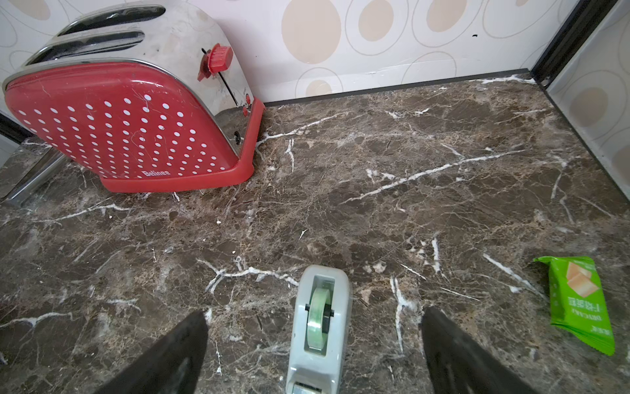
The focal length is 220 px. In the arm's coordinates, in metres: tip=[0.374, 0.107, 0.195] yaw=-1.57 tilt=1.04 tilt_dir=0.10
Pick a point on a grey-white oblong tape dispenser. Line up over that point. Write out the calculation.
Grey-white oblong tape dispenser: pixel (319, 327)
Spot straight below the gripper: (338, 335)
Gap right in the image: about -0.016 m
Gap up in the image: about 0.006 m
Image right, in the arm's axes = (cos(yaw), sin(yaw)) = (cos(-1.57), sin(-1.57)) = (0.001, -1.000)
Image up, in the arm's axes = (-sin(yaw), cos(yaw)) = (1.000, 0.001)
Move = gap right * image right + gap up * image up = -0.016 * (0.001, -1.000) + 0.006 * (1.000, 0.001) = (0.006, 0.016) m
Target = tip + move = (0.374, 0.107) + (0.006, 0.016) = (0.380, 0.123) m
Length of the move = sqrt(0.006^2 + 0.016^2) = 0.017 m
Lined up before moving (within 0.02 m)? 0.017 < 0.02, so yes
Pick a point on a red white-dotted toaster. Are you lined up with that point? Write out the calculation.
Red white-dotted toaster: pixel (129, 129)
Spot straight below the gripper: (338, 335)
Gap right in the image: about -0.238 m
Gap up in the image: about 0.197 m
Image right, in the arm's axes = (cos(yaw), sin(yaw)) = (cos(-1.57), sin(-1.57)) = (0.001, -1.000)
Image up, in the arm's axes = (-sin(yaw), cos(yaw)) = (1.000, 0.001)
Move = gap right * image right + gap up * image up = -0.238 * (0.001, -1.000) + 0.197 * (1.000, 0.001) = (0.197, 0.238) m
Target = tip + move = (0.374, 0.107) + (0.197, 0.238) = (0.571, 0.345) m
Length of the move = sqrt(0.197^2 + 0.238^2) = 0.309 m
Lined up (within 0.02 m)? 0.309 >= 0.02, so no
